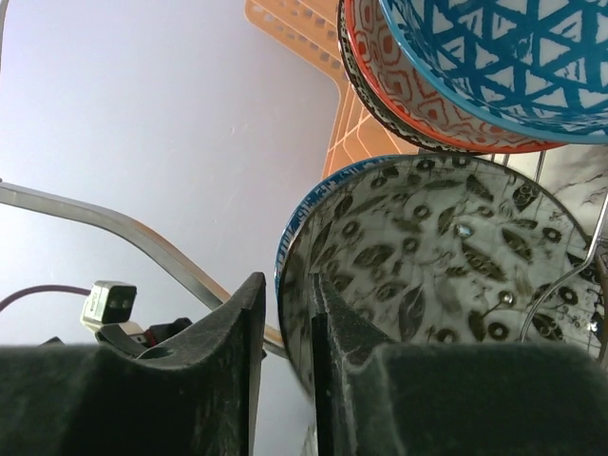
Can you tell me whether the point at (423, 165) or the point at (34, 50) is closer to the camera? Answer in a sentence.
I'd say the point at (423, 165).
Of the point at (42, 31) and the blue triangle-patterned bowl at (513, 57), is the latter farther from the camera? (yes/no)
No
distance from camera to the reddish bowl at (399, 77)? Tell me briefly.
Approximately 0.14 m.
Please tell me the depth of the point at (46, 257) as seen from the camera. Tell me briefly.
Maybe 0.63 m.
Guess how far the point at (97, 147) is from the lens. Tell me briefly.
Estimated at 0.63 m.
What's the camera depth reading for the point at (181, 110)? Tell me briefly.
Around 0.63 m.
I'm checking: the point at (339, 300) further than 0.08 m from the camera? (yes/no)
Yes
